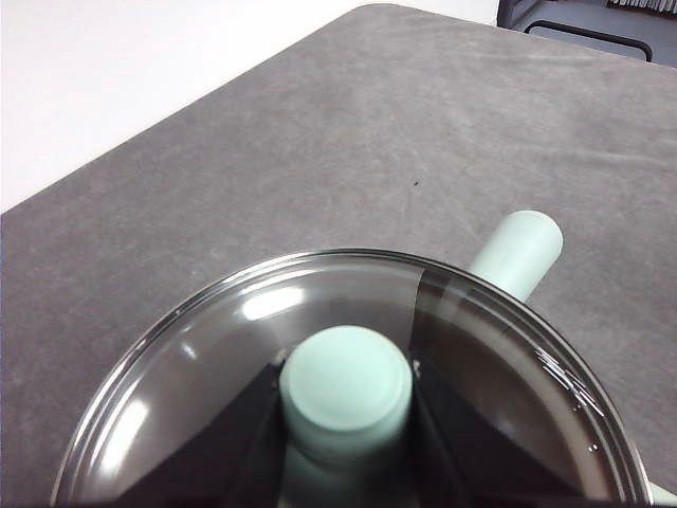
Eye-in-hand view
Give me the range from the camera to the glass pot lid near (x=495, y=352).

0.174m

